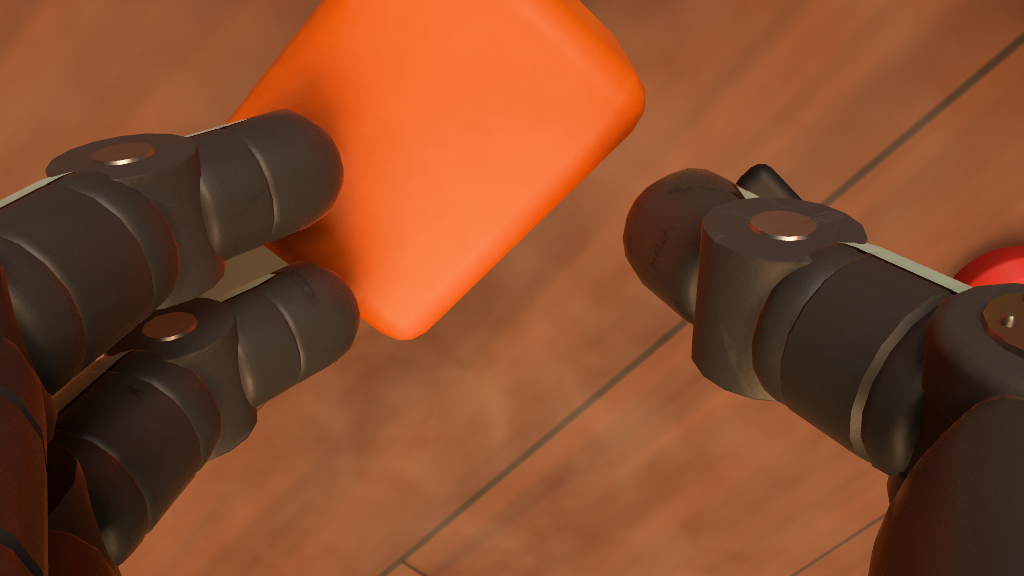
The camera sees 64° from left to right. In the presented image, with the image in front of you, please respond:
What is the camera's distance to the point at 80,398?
0.118 metres

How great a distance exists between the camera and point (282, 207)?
0.438 feet

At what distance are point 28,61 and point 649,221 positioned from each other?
0.675 ft

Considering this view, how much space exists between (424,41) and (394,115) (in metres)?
0.015

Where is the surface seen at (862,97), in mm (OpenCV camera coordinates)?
(108, -59, 252)

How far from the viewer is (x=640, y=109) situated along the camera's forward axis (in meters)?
0.156

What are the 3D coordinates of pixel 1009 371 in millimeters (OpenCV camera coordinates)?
(52, 9, 85)

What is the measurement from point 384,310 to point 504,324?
0.120m

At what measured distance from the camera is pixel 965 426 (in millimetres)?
82

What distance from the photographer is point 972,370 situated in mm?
87

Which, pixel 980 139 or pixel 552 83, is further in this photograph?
pixel 980 139

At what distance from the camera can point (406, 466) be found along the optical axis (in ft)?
1.049

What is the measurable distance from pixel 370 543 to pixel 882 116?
25.1 centimetres

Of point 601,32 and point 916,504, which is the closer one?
point 916,504

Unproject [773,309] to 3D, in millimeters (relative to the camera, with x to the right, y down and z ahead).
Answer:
(37, 3, 114)

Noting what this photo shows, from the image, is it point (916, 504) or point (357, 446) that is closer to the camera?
point (916, 504)

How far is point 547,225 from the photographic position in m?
0.272

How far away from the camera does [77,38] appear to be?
0.242 m

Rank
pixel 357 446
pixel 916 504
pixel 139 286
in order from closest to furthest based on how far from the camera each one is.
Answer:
pixel 916 504, pixel 139 286, pixel 357 446

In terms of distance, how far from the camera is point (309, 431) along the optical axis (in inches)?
12.25

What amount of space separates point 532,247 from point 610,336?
45 mm

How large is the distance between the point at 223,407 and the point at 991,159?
24.6 centimetres

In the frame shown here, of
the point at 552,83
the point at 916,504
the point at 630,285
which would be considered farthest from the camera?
the point at 630,285
